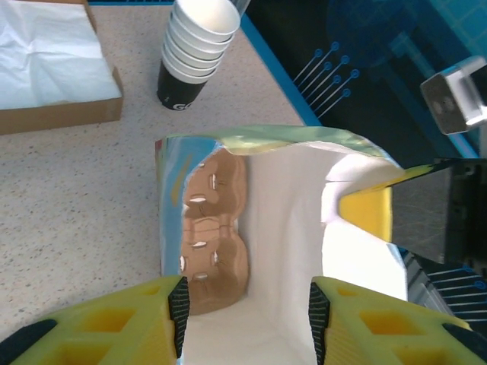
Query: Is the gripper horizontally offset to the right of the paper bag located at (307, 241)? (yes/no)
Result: No.
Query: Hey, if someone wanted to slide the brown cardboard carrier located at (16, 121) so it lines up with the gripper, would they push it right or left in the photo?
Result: right
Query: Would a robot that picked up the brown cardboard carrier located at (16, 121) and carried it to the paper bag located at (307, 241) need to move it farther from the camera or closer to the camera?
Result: closer
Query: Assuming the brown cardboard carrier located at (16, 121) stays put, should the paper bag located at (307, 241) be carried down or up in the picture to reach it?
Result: up
